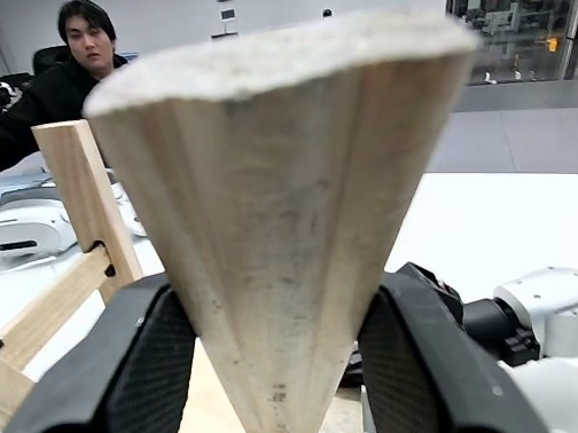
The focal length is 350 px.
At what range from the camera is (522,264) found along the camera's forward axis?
422mm

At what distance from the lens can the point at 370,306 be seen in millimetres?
80

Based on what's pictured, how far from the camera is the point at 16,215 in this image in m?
0.542

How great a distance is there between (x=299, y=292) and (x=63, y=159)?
0.805ft

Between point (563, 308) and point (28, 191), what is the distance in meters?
0.725

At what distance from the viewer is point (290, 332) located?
76 millimetres

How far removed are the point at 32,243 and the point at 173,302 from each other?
622mm

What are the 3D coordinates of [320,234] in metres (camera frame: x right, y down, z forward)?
(0.005, 0.003, 0.058)

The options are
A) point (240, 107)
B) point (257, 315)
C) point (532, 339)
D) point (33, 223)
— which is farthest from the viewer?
point (33, 223)

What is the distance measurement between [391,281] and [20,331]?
0.717ft

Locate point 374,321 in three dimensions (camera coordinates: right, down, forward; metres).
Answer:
(0.019, 0.024, 0.077)

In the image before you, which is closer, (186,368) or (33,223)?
(186,368)

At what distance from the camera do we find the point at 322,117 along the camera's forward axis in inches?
1.79

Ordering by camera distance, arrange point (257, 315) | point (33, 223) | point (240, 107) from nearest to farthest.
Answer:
point (240, 107) < point (257, 315) < point (33, 223)

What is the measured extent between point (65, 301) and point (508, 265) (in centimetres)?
45.5

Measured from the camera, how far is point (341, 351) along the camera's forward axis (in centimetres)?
8.9

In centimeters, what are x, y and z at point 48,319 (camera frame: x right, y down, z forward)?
(-15.2, 6.5, 20.8)

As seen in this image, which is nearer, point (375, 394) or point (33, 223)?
point (375, 394)

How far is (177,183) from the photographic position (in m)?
0.051

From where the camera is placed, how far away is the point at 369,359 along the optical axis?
0.081 metres

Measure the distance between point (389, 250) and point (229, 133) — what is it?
0.037 metres

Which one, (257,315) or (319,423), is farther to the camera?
(319,423)

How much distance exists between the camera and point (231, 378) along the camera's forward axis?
0.096m
